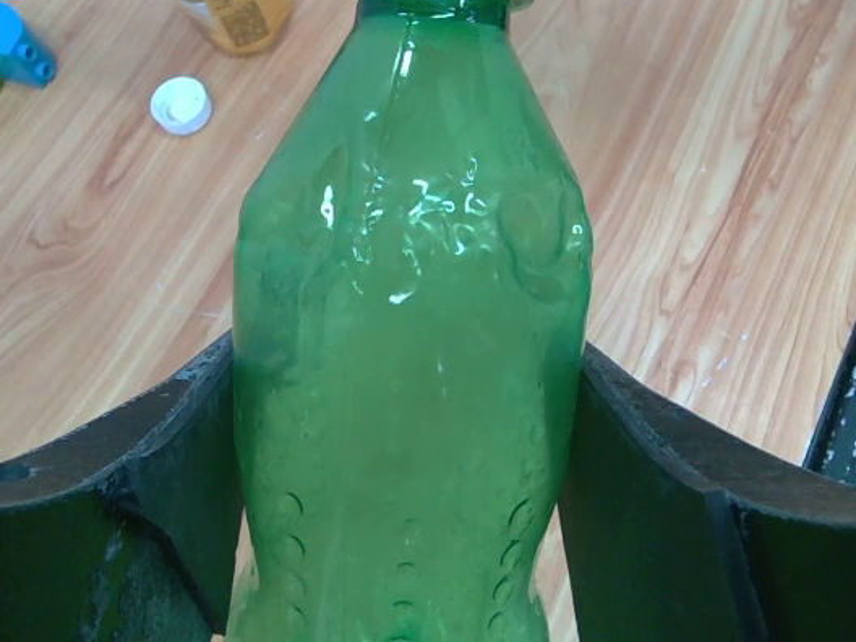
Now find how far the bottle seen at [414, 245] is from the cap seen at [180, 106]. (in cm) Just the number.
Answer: 31.2
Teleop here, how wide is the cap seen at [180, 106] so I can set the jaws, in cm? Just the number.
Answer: 3.0
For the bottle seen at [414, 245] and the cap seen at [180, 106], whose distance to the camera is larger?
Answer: cap
